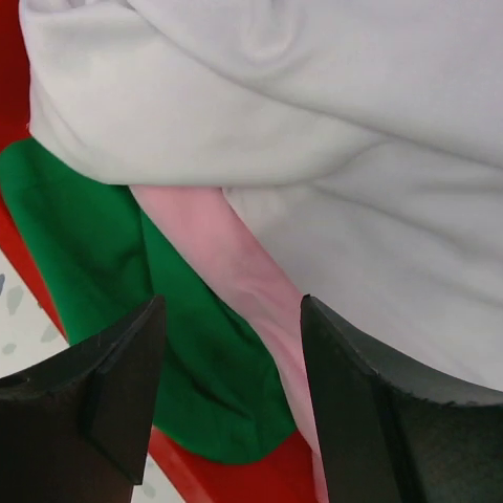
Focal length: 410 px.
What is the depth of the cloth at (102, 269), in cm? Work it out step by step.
Real size ≈ 20.5 cm
Edges: (1, 155), (265, 454)
Size in pixels = √((265 − 1)² + (454 − 155)²) = 399 px
Distance = focal length × real size ÷ size in pixels = 410 × 20.5 ÷ 399 = 21.1 cm
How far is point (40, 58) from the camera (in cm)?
16.7
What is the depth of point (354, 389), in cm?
8.5
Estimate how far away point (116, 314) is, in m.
0.198
